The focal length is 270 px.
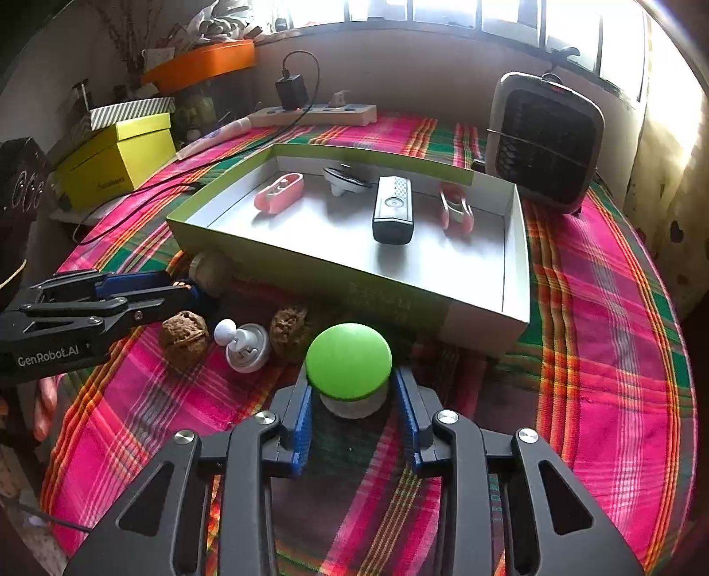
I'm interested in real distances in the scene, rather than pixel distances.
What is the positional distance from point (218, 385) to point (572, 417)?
0.628ft

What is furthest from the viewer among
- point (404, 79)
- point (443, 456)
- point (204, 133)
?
point (204, 133)

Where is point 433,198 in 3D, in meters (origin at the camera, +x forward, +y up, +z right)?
(0.222, 0.087, 0.072)

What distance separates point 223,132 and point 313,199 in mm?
322

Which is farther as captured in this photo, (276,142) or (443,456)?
(276,142)

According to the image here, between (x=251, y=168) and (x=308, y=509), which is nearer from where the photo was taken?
(x=308, y=509)

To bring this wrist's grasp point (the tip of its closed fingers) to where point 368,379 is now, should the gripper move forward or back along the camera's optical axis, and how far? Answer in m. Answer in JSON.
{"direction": "back", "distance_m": 0.033}

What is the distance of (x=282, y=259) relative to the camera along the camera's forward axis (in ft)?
0.462

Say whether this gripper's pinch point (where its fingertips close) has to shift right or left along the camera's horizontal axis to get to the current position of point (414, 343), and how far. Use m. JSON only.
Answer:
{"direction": "right", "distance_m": 0.031}

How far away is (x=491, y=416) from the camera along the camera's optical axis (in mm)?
110

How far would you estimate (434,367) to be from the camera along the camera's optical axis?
12.8cm

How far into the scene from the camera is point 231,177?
0.215m

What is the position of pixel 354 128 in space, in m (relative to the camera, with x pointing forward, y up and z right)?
(0.374, 0.268, 0.004)

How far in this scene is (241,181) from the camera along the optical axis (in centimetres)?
22.8

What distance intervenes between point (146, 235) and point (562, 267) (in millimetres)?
390

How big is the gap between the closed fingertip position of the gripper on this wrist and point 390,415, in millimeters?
28

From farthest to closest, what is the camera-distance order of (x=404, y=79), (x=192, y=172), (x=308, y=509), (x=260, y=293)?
1. (x=404, y=79)
2. (x=192, y=172)
3. (x=260, y=293)
4. (x=308, y=509)

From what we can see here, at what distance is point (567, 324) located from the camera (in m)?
0.137

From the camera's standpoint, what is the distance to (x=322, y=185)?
0.241 m

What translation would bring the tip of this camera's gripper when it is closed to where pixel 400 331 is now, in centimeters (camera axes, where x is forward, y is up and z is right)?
(1.0, 1.9, 2.4)

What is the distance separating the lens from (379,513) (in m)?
0.087

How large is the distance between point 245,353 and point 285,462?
0.227 feet

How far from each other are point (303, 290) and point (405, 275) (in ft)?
0.205

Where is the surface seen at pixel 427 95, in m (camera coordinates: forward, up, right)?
(0.430, 0.412, 0.154)

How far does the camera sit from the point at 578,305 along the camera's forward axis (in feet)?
0.476

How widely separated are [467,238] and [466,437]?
6.15 inches

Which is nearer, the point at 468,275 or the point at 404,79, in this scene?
the point at 468,275
